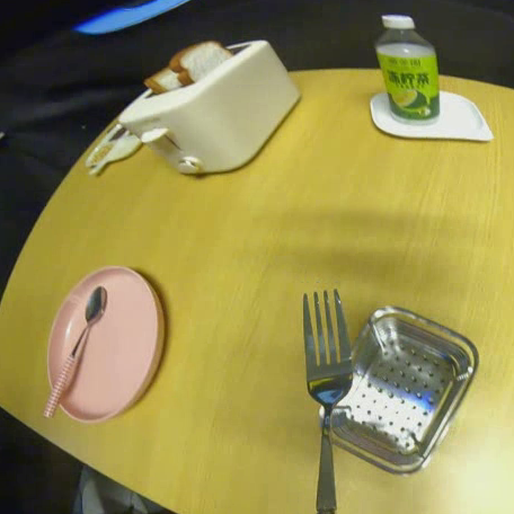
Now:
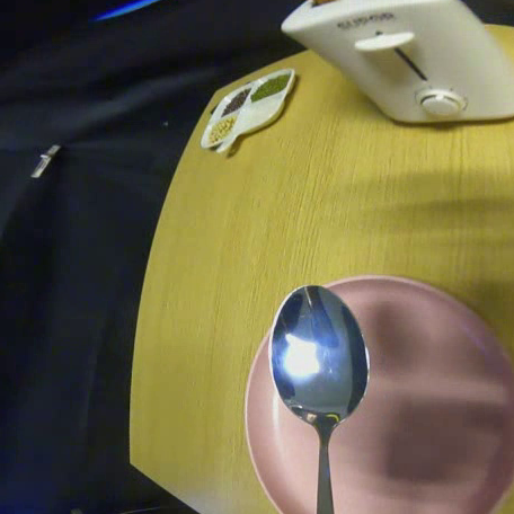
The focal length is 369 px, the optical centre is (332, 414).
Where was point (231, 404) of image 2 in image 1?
[45, 340]
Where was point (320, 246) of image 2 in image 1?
[111, 247]
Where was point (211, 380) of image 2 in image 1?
[38, 325]
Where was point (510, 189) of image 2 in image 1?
[203, 218]
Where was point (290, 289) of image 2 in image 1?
[89, 271]
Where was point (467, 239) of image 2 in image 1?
[170, 247]
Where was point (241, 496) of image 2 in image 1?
[39, 399]
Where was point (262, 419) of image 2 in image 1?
[55, 344]
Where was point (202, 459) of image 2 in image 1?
[23, 378]
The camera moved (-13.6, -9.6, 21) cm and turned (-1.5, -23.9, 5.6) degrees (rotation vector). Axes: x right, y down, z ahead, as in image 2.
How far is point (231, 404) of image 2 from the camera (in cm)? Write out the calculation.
In image 1: (45, 340)
Lens distortion: too large to triangulate
Estimated depth ≈ 34.5 cm
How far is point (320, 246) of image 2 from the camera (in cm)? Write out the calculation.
In image 1: (111, 247)
Lens distortion: too large to triangulate
Estimated depth ≈ 27.5 cm
